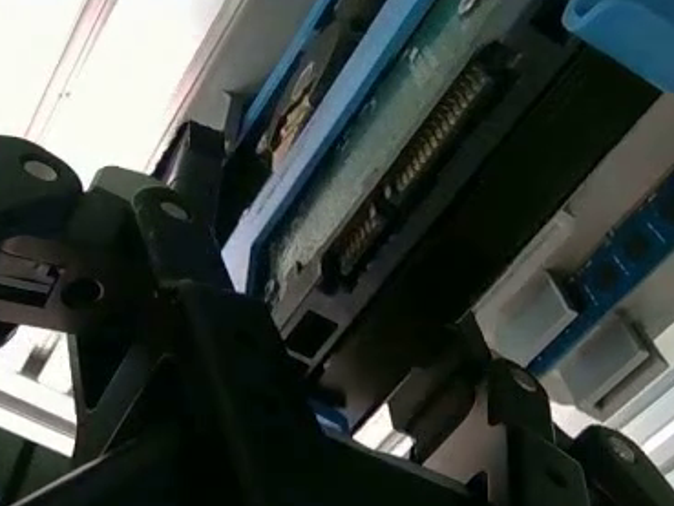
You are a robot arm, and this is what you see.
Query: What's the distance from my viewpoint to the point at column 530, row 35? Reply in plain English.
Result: About 92 mm.
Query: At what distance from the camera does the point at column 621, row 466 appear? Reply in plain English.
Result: The camera is 114 mm from the point at column 621, row 466.
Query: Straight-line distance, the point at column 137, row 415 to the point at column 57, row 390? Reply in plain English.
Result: Roughly 248 mm in a straight line.
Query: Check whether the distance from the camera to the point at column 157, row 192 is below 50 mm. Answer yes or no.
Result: no
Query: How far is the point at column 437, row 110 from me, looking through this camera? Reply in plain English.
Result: About 102 mm from the camera.
